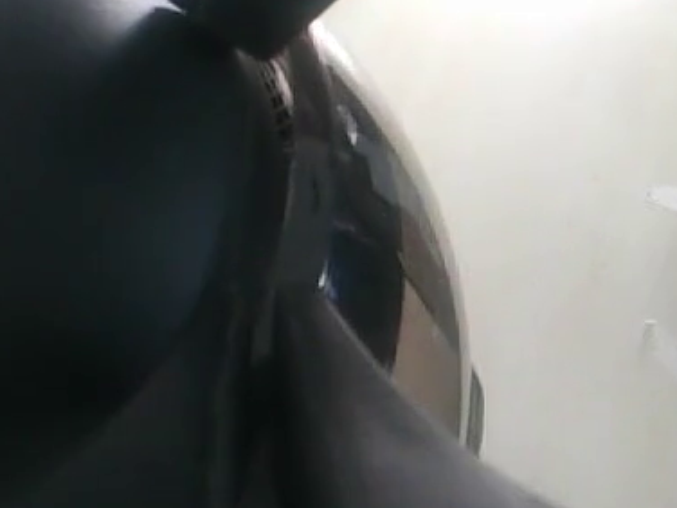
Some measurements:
* **depth reading for the spot at pixel <670, 101> (centimetres):** 64.5
* **lens-to-spot at pixel <452, 44> distance (centimetres):** 66.2
* **d(the spot at pixel <519, 24>, the spot at pixel <413, 128>) (centimetres):** 13.8
* **3D dist the spot at pixel <452, 44> to the spot at pixel <670, 101> (centimetres):** 15.7
